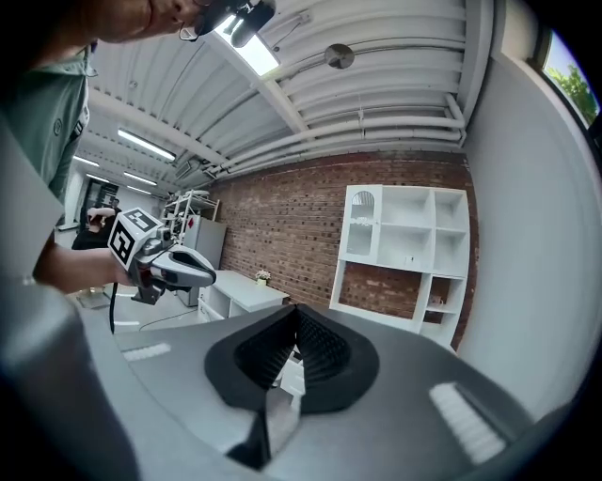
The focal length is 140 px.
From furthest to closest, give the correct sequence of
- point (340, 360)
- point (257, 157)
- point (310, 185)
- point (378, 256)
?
point (257, 157) > point (310, 185) > point (378, 256) > point (340, 360)

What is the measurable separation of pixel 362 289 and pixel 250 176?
8.106ft

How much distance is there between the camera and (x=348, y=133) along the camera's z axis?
1272mm

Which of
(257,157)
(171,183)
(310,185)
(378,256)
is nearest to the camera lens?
(378,256)

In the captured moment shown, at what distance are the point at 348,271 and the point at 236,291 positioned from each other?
1161 millimetres

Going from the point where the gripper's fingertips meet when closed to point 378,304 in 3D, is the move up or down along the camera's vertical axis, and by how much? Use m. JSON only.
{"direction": "down", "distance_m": 0.573}

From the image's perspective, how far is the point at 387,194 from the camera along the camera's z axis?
112.2cm

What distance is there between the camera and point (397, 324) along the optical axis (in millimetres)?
959

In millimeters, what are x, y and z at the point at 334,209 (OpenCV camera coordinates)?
(382, -310, 1530)

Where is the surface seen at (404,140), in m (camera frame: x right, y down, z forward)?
(1.054, -0.970, 1.076)

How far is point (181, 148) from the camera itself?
88.11 inches

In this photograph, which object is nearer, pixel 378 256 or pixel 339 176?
pixel 378 256

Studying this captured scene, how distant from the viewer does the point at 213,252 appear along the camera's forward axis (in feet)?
7.213

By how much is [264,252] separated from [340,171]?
1.416m

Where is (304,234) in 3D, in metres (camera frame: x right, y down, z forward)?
(0.054, -0.032, 1.665)

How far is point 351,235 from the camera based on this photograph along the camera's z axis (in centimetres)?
110.5

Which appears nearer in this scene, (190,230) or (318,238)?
(318,238)

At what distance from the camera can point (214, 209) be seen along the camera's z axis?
2.685 m

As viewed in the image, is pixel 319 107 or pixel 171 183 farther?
pixel 171 183

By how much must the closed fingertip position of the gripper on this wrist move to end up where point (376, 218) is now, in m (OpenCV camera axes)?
(0.596, -0.196, 0.905)

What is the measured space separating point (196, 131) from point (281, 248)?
2.460 metres

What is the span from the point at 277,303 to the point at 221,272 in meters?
1.074

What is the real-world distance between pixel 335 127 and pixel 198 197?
2.555 m

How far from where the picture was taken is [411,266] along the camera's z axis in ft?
2.828

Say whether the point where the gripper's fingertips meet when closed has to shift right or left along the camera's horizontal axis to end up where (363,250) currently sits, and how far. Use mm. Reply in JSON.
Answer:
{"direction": "right", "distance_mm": 498}

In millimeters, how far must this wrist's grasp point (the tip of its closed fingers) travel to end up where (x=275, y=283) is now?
1758

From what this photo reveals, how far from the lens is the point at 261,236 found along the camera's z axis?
6.579 feet
